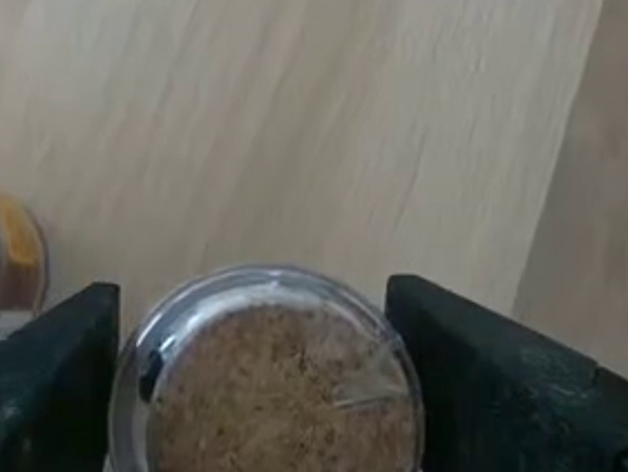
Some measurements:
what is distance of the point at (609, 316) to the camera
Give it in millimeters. 207
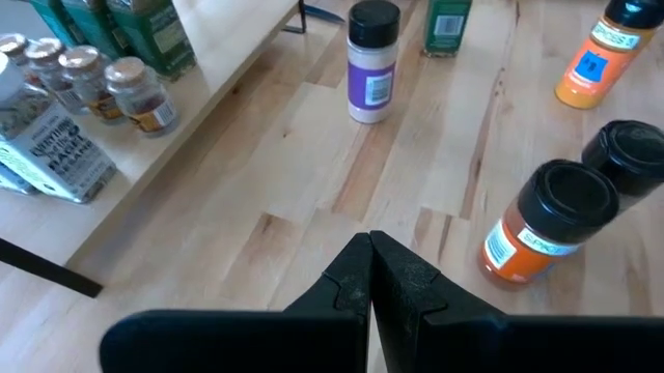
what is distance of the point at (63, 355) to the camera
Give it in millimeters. 245
